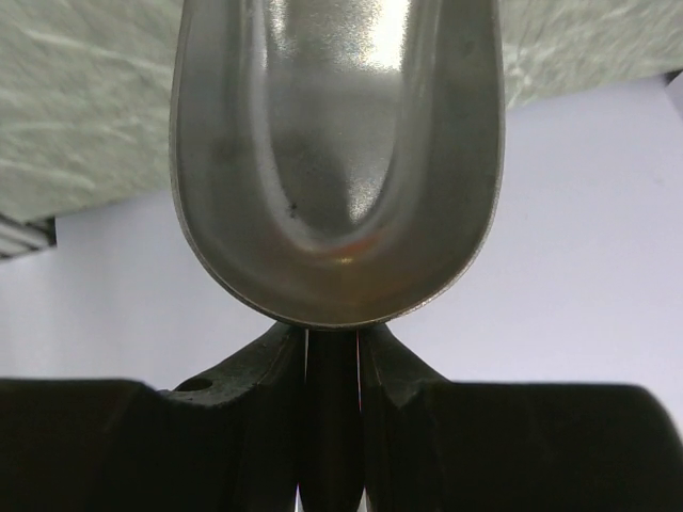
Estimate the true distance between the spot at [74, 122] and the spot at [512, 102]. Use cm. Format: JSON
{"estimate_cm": 38.4}
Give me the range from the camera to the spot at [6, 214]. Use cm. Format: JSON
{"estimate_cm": 36.3}
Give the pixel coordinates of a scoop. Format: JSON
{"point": [336, 160]}
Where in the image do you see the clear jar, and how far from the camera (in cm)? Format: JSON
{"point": null, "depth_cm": null}
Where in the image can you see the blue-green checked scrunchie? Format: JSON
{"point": null}
